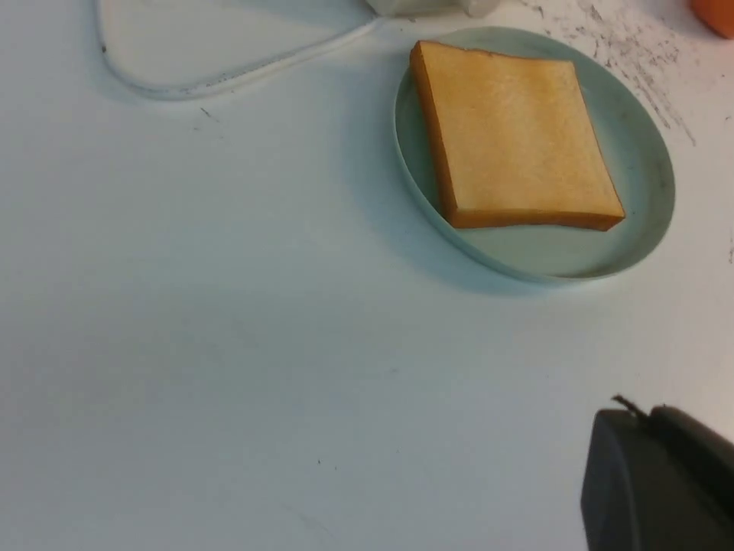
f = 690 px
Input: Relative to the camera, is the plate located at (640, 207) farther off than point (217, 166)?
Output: yes
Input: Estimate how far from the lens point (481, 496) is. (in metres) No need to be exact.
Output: 0.33 m
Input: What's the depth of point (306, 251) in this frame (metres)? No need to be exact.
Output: 0.36 m
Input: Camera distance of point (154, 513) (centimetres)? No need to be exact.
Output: 29 cm
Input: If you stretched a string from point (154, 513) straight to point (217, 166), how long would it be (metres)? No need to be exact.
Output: 0.18 m
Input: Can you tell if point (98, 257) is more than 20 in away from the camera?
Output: no
